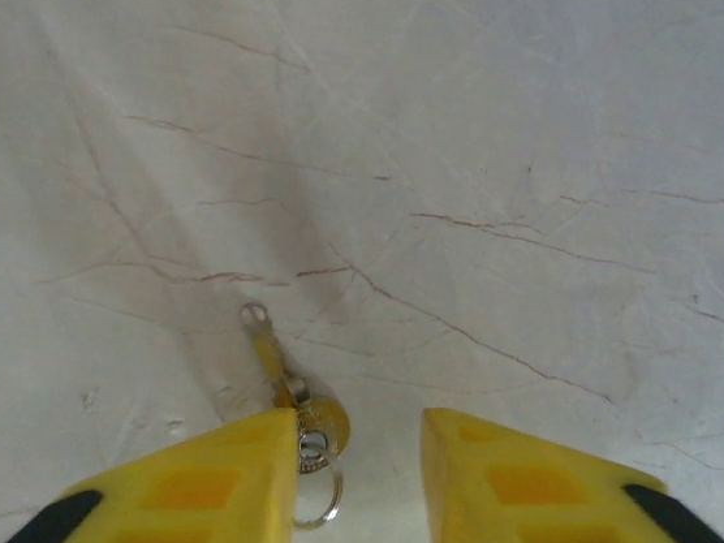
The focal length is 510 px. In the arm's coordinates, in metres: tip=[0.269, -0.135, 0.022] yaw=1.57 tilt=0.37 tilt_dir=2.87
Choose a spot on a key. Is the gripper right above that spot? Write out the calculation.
Key: at (272, 363)
Spot straight below the gripper: (355, 419)
Error right in the image ≈ -0.016 m
Error up in the image ≈ 0.012 m
Image right, in the arm's axes = (cos(yaw), sin(yaw)) = (cos(1.57), sin(1.57)) = (0.001, 1.000)
Image up, in the arm's axes = (-sin(yaw), cos(yaw)) = (-1.000, 0.001)
Move = error right × image right + error up × image up = -0.016 × (0.001, 1.000) + 0.012 × (-1.000, 0.001) = (-0.012, -0.016) m
New position = tip + move = (0.269, -0.135) + (-0.012, -0.016) = (0.257, -0.151) m
Distance to move = √((-0.012)² + (-0.016)²) = 0.02000 m
Lined up (within 0.02 m)? 0.02000 ≥ 0.02, so no
